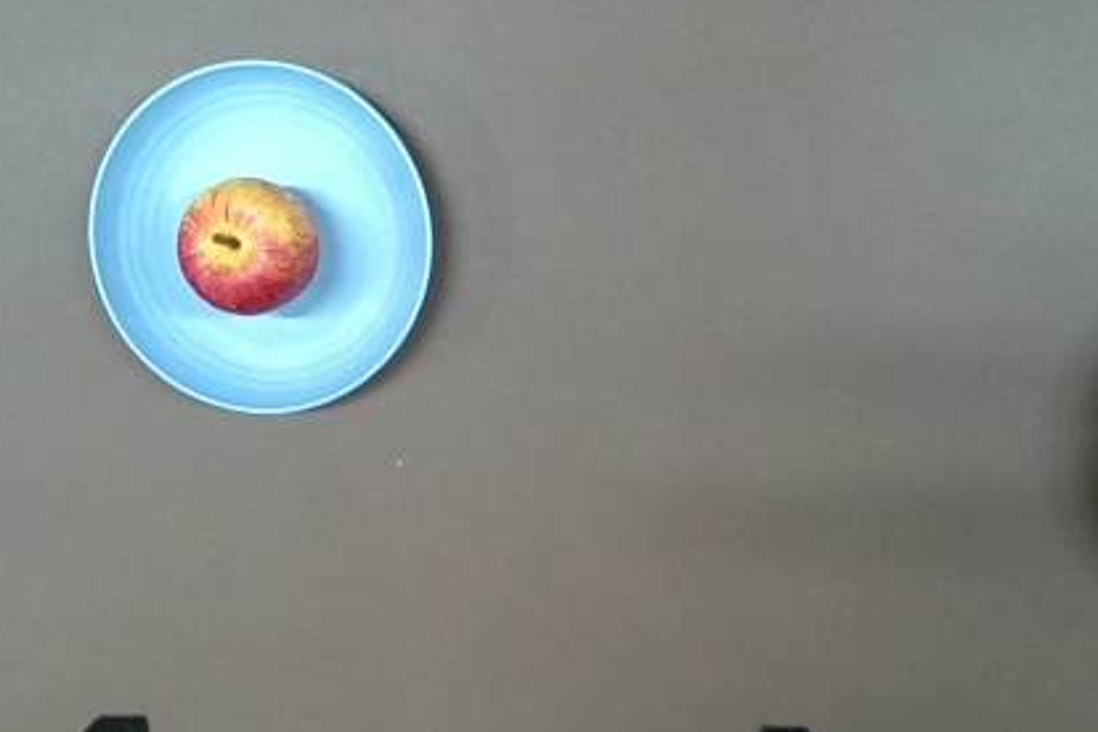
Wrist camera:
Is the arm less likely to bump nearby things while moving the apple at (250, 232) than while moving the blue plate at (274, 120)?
yes
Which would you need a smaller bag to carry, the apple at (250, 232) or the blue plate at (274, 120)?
the apple
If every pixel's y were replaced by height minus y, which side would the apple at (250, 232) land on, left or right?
left
